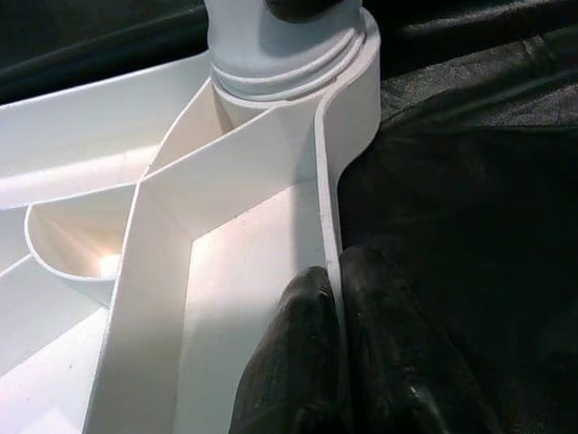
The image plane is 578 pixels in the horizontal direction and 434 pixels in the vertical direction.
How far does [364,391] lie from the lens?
0.06 m

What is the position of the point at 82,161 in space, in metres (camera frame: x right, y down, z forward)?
(-0.105, -0.028, 0.219)

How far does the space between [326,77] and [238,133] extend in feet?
0.11

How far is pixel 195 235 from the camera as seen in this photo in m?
0.16

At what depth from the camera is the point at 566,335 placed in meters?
0.10

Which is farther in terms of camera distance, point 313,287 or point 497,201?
point 497,201

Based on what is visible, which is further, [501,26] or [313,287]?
[501,26]

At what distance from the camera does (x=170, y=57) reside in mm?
169

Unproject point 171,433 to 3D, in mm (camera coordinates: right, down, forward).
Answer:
(-32, 58, 114)

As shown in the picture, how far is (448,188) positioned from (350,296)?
2.63 inches

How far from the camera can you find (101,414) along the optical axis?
9.5 centimetres

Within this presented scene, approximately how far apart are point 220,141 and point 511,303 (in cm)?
9.6

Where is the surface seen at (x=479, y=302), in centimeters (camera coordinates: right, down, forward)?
(5.4, 2.4, 11.9)

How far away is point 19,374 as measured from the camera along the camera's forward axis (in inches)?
5.96

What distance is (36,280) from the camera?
14.3 cm

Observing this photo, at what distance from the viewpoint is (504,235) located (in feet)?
0.40

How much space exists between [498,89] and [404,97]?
0.102 ft

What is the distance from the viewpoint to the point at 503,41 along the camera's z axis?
0.15m

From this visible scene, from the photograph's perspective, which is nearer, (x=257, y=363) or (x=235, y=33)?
(x=257, y=363)

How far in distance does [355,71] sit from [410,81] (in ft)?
0.08

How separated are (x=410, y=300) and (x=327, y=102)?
7.8cm
